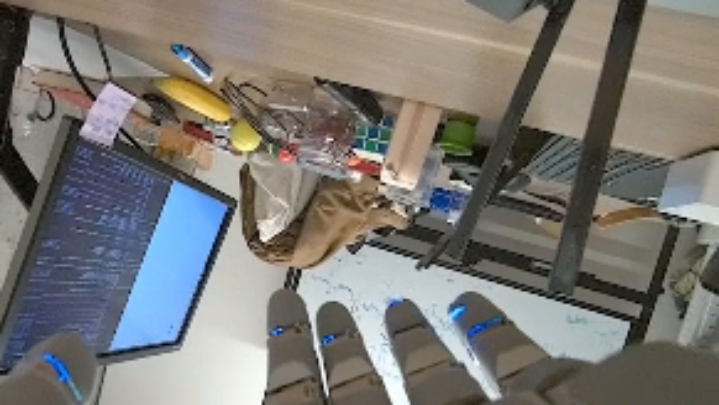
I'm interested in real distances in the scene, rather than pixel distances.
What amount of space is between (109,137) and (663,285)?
198.4cm

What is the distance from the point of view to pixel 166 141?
1591 millimetres

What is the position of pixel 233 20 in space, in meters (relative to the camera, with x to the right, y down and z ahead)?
(-0.119, -0.150, 0.519)

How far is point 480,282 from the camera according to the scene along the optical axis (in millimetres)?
2057

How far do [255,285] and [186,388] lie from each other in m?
0.540

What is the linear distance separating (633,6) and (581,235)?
0.087 meters

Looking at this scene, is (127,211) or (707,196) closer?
(707,196)

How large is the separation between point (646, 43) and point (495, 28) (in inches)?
3.51

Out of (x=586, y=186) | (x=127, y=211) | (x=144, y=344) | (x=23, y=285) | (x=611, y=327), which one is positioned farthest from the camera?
(x=611, y=327)

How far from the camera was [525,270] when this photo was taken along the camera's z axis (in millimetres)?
2049

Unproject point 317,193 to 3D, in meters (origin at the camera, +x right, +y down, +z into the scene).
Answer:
(-0.113, -0.015, 1.396)

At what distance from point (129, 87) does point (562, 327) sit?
5.282 feet

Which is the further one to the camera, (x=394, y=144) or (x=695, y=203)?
(x=394, y=144)

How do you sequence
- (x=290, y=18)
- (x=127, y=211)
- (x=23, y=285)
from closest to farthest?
(x=290, y=18) → (x=23, y=285) → (x=127, y=211)

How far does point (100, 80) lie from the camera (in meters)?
1.041

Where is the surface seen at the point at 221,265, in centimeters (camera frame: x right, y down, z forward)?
(-63.0, 26.1, 239.6)

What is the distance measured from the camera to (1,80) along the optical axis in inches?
27.25

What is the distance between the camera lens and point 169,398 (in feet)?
7.524

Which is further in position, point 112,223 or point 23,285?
point 112,223

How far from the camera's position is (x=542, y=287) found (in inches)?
81.01

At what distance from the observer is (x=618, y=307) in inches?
81.14

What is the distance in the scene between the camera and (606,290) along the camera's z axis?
6.826ft

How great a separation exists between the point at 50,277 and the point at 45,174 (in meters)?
0.144
